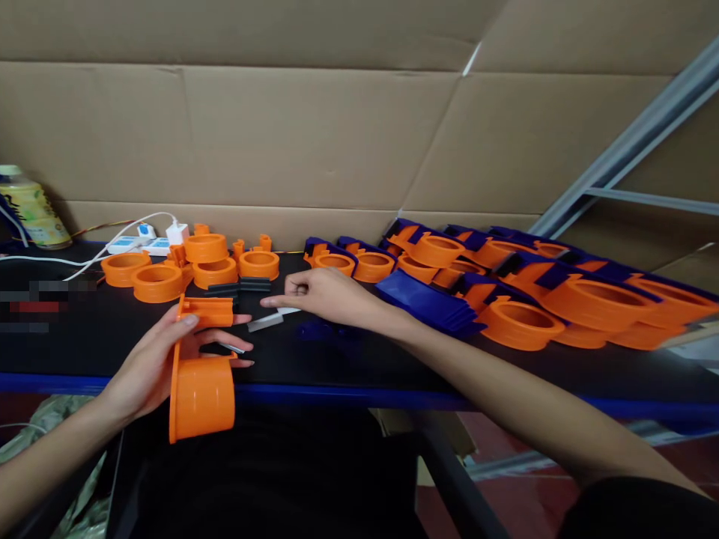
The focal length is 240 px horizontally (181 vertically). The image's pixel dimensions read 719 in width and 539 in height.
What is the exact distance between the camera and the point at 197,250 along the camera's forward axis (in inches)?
13.50

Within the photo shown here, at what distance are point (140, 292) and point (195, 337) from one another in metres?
0.162

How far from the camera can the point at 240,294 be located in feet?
1.130

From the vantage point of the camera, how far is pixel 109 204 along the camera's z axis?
0.351m

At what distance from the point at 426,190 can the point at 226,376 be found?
544mm

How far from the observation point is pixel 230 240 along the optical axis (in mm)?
481

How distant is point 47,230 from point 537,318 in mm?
853

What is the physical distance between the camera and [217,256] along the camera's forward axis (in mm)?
363

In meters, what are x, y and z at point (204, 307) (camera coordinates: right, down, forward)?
(-0.160, 0.057, 0.221)

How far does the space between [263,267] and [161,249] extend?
0.220 meters

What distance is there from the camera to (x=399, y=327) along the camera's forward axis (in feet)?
0.859

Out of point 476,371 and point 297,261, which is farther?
point 297,261

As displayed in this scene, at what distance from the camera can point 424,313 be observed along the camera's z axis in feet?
1.344

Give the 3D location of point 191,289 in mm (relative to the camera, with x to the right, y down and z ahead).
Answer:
(-282, 48, 350)

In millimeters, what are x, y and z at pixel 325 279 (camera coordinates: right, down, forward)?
(-37, 15, 270)

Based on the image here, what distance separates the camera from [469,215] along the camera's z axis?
2.057 ft

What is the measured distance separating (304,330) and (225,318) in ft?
0.381

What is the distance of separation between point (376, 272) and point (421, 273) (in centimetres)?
8.4

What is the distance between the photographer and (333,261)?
46.6cm
